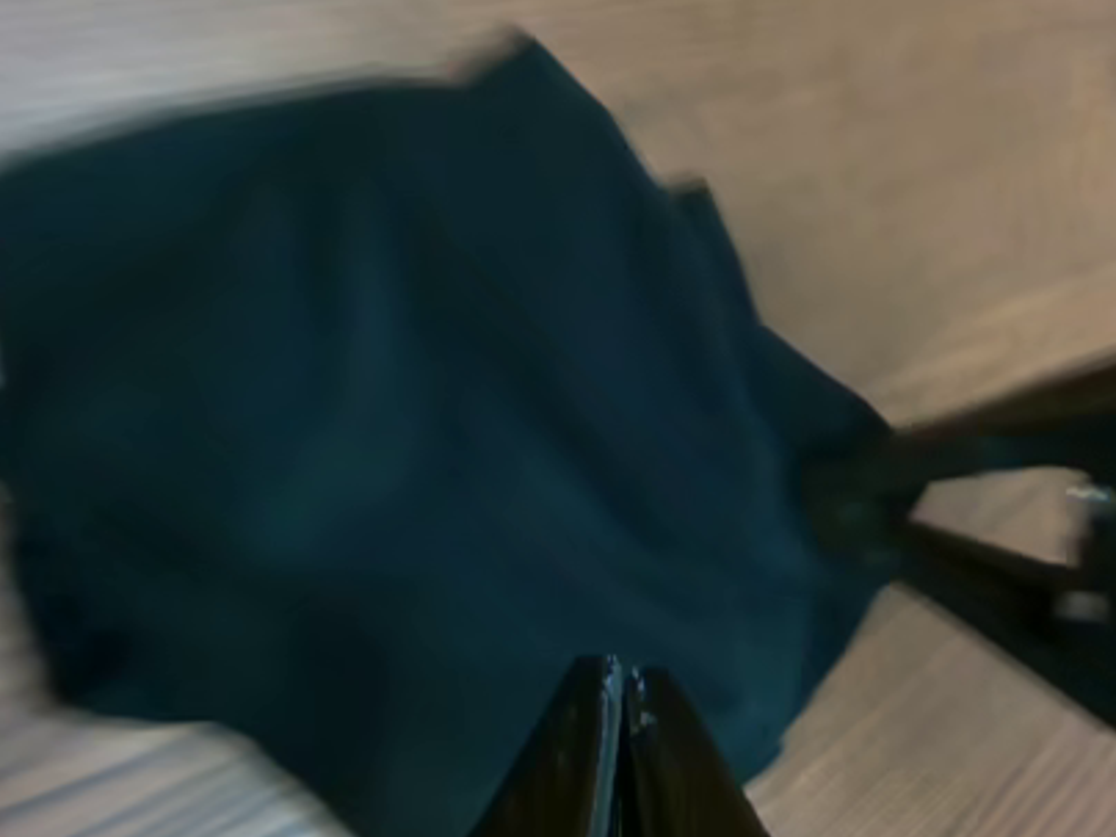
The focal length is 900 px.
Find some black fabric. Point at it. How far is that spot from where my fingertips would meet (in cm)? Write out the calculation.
Where the fingertips would meet: pixel (619, 701), depth ~ 9.5 cm
Black fabric: pixel (393, 426), depth ~ 23.6 cm
Ahead = object depth - fingertip depth = 23.6 - 9.5 = 14.1 cm
Right of the fingertips ~ -6.1 cm
Down from the fingertips ~ -2.2 cm
Total distance = sqrt(ahead**2 + right**2 + down**2) = sqrt(14.1**2 + (-6.1)**2 + (-2.2)**2) = 15.5 cm
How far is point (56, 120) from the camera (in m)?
0.211
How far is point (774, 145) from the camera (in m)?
0.326
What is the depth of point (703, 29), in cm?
31.7
